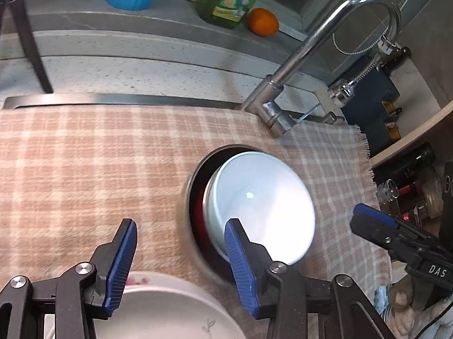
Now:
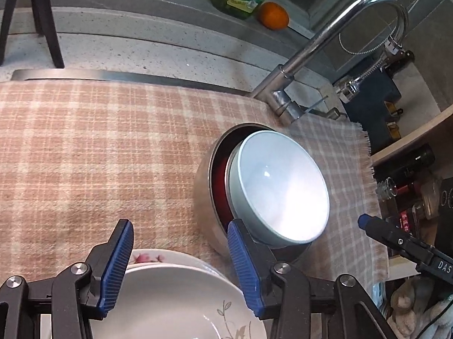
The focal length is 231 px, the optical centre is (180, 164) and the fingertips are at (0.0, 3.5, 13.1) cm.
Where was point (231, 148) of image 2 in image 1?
[211, 173]
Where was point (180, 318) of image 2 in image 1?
[166, 336]
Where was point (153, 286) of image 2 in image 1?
[139, 308]
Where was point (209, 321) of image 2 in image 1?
[195, 338]
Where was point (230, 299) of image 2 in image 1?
[214, 318]
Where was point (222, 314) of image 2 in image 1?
[207, 331]
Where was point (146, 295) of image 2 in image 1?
[133, 315]
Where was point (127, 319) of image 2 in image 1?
[117, 337]
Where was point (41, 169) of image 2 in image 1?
[34, 198]
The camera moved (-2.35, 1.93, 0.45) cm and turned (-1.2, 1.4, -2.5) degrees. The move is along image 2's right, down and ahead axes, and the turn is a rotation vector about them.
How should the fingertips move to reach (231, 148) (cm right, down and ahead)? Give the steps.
Match in image 1: (211, 173)
Lens distortion: small
With the camera's turn undone = (211, 173) rotated by (1.2, -1.4, 2.5) degrees = (205, 169)
Disparity in x = 205 - 231 = -26 px
Pixels from centre = 205 - 180 = 25 px
Depth = (focal length * move right - pixels from centre * move ahead) / disparity = (231 * (-2.35) - 25 * 0.45) / (-26) = (-542.85 - 11.25) / (-26) = -554.1 / (-26) = 21.3 cm
Right of the camera = (x - centre x) * depth / focal length = (231 - 180) * 21.3 / 231 = 4.7 cm
Down from the camera = (y - centre y) * depth / focal length = (148 - 164) * 21.3 / 231 = -1.5 cm
Offset = (right, down, depth) - fingertips = (4.7, -1.5, 21.3) - (0.0, 3.5, 13.1) = (4.7, -5.0, 8.2) cm
Between the fingers? no
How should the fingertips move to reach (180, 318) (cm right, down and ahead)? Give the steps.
Match in image 1: (166, 336)
Lens distortion: too large to triangulate
Depth by eye ~ 16.9 cm
Right of the camera ~ -0.1 cm
Down from the camera ~ 13.6 cm
Offset = (right, down, depth) - fingertips = (-0.1, 13.6, 16.9) - (0.0, 3.5, 13.1) = (-0.1, 10.1, 3.8) cm
Between the fingers? no
